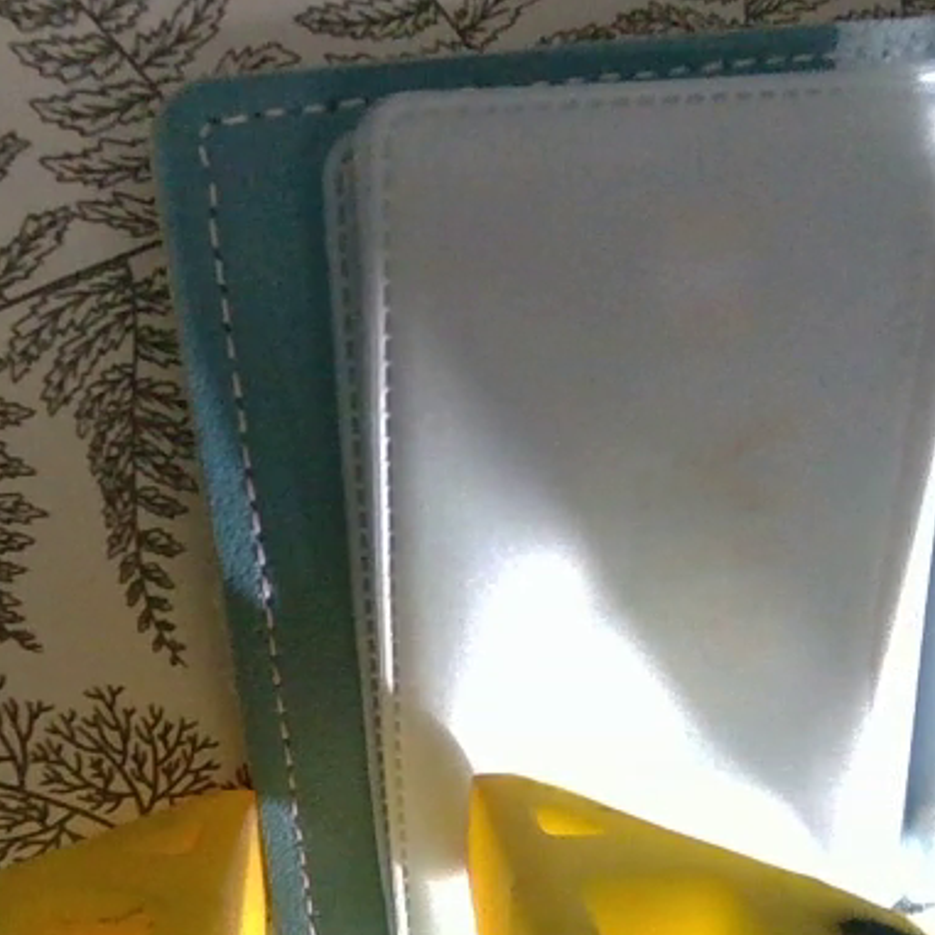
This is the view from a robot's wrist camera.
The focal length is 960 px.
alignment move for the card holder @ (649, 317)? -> Just 24 millimetres to the right and 48 millimetres up.
